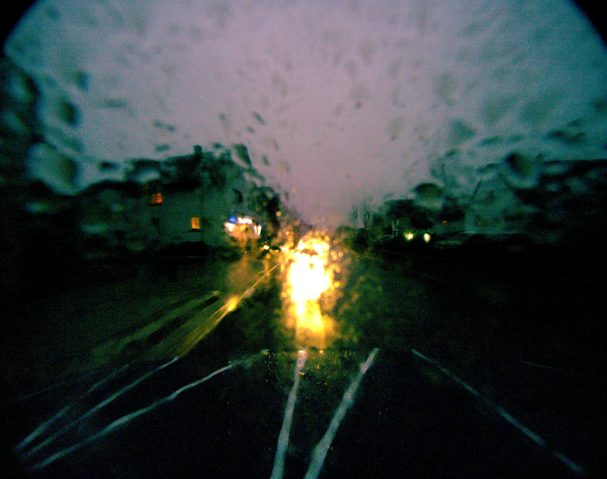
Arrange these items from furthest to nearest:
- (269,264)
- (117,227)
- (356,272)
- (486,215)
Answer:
(486,215) > (117,227) > (269,264) > (356,272)

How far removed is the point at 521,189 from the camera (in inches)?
817

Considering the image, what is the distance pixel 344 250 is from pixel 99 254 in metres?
26.7

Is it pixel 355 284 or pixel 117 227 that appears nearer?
pixel 355 284

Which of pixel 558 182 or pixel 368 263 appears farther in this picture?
pixel 558 182

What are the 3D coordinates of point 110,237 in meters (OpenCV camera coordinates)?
(-18.55, -0.43, 20.40)

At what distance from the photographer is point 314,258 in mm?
17437

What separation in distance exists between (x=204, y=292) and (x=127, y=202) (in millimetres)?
19307

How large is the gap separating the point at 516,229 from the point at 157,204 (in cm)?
3344

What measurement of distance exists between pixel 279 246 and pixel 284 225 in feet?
106

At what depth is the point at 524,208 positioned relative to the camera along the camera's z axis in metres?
19.5

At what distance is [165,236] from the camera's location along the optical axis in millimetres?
18959

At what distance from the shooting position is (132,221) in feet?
64.6

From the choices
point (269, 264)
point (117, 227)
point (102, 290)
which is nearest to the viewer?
point (102, 290)

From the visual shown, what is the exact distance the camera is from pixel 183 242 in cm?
1924

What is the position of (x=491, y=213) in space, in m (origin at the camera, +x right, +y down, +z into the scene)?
(20.48, -3.08, 23.36)

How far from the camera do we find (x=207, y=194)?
17692 millimetres

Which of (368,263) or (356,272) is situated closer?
(356,272)

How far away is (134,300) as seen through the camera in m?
5.93

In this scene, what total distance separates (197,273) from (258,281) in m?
3.67

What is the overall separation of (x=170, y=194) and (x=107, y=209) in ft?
24.2

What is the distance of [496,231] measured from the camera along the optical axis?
2271cm

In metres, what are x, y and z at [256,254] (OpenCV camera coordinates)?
(-4.85, 1.22, 21.38)
